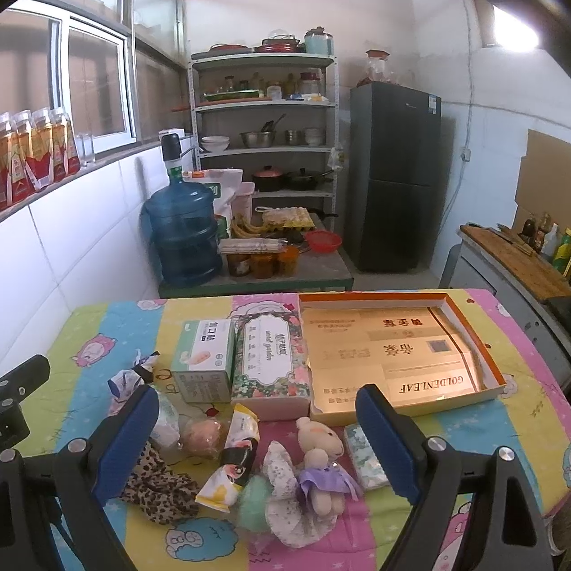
Prompt: If the fridge at [393, 120] were picked up and set down at the floral tissue box at [270, 381], which way would it have moved across the image: left or right?
Response: left

Prompt: The floral tissue box at [270, 381] doesn't move. Which way, right or left, does the leopard-print cloth at [163, 493] need to travel in the image to reach it?
Response: right

Prompt: The purple dress at [333, 479] needs to end up where the orange-rimmed box at [408, 343] is; how far left/right, up/down and forward/back should it go by the camera's axes? Report lengths in cm. Count right and up and forward as positive.
Response: [17, 10, 18]

